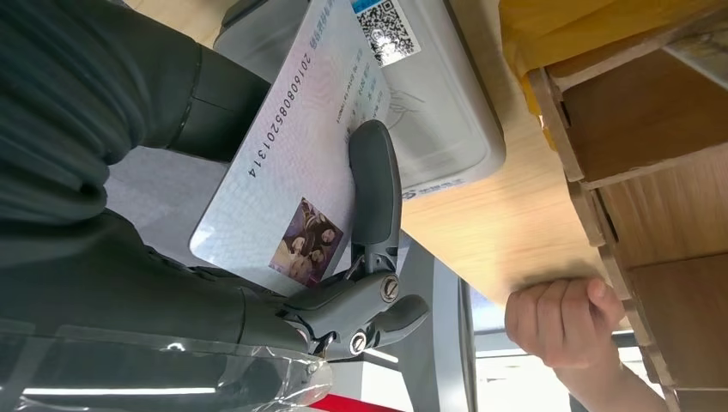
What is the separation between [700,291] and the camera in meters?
0.150

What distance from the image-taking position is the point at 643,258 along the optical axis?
0.540 feet

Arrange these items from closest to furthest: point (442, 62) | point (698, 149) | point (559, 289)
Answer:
1. point (698, 149)
2. point (442, 62)
3. point (559, 289)

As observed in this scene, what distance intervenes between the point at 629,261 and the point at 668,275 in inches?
0.57

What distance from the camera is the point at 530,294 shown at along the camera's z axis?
0.368 m

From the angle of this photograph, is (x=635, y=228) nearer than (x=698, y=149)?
No

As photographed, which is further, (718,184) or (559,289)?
(559,289)

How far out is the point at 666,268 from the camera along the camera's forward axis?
160 mm

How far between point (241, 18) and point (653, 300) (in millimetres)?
204

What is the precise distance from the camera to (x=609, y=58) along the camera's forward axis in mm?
84

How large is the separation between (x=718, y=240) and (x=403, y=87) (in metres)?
0.143

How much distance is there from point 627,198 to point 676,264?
0.040 meters

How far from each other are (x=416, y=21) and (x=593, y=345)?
33.6cm

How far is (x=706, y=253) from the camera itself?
15.4 centimetres

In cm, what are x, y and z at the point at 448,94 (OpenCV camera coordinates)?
(3.4, -4.6, 14.5)

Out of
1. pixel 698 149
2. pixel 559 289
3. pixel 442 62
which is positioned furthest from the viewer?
pixel 559 289

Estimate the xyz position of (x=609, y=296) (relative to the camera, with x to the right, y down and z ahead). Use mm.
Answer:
(221, 77, 328)

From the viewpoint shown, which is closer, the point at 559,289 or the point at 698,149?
the point at 698,149

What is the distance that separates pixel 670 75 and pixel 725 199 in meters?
0.071

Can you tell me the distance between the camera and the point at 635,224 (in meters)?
0.156

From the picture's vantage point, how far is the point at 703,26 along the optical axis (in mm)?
76

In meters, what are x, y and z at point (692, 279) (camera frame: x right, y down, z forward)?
(0.138, 0.029, 0.153)

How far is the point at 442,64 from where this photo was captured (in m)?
0.134
